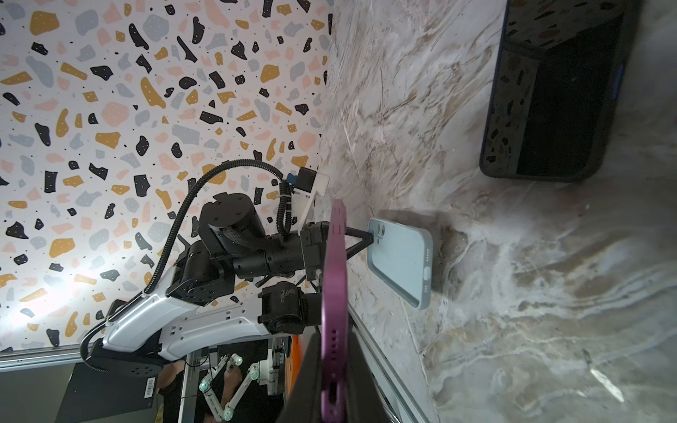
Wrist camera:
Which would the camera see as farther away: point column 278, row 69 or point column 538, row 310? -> Point column 278, row 69.
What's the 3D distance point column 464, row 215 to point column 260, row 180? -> About 64.0 cm.
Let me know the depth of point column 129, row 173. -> About 64.2 cm.
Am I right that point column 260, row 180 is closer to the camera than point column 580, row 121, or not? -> No.
